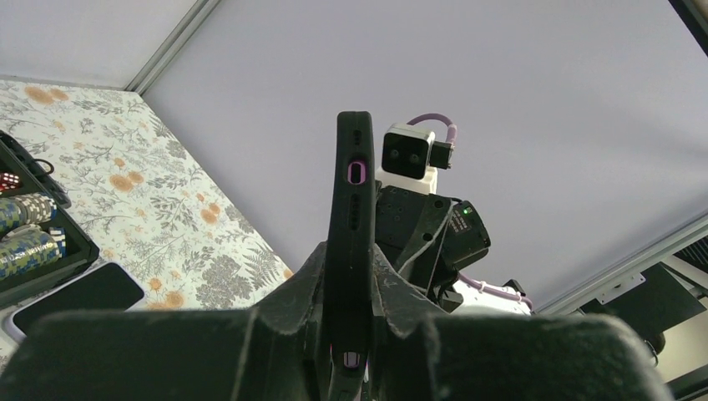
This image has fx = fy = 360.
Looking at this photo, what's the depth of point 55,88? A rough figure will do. The depth is 67 cm.
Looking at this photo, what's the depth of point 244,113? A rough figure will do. The depth is 86 cm.
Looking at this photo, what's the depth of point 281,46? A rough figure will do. The depth is 80 cm.
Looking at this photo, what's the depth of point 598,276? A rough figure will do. The depth is 78 cm.
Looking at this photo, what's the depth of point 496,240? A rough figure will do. The depth is 81 cm.
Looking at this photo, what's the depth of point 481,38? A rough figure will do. The depth is 72 cm.
